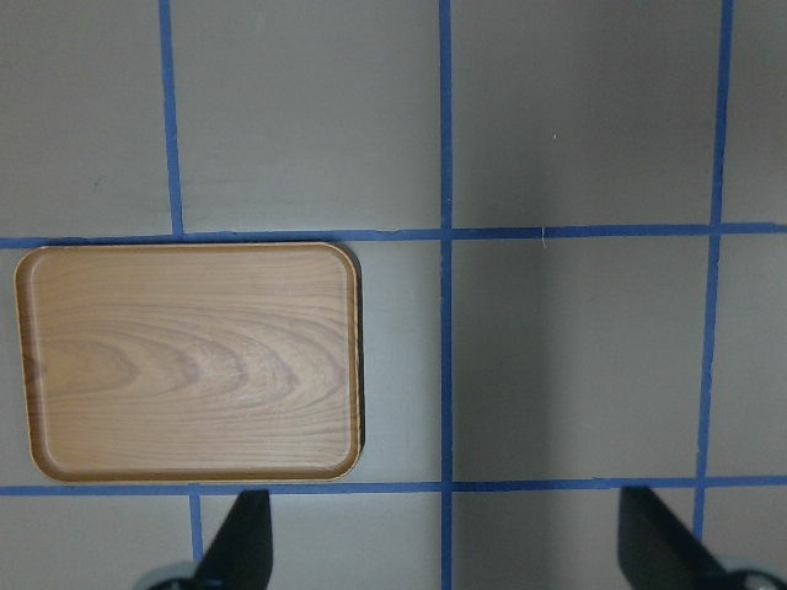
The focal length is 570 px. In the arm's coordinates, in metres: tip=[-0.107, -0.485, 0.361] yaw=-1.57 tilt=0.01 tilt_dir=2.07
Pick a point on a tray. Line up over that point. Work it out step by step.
Tray: at (192, 364)
Where the gripper would land: (415, 314)
Offset right in the image ~ -0.207 m
Offset up in the image ~ -0.046 m
Image right, in the arm's axes = (cos(yaw), sin(yaw)) = (cos(-1.57), sin(-1.57)) = (0.001, -1.000)
Image up, in the arm's axes = (-sin(yaw), cos(yaw)) = (1.000, 0.001)
Move = offset right * image right + offset up * image up = -0.207 * (0.001, -1.000) + (-0.046) * (1.000, 0.001) = (-0.046, 0.207) m
Goal = tip + move = (-0.107, -0.485) + (-0.046, 0.207) = (-0.153, -0.278) m
Distance to move = sqrt((-0.046)**2 + 0.207**2) = 0.212 m
Lined up to begin with (within 0.02 m)? 0.212 >= 0.02, so no
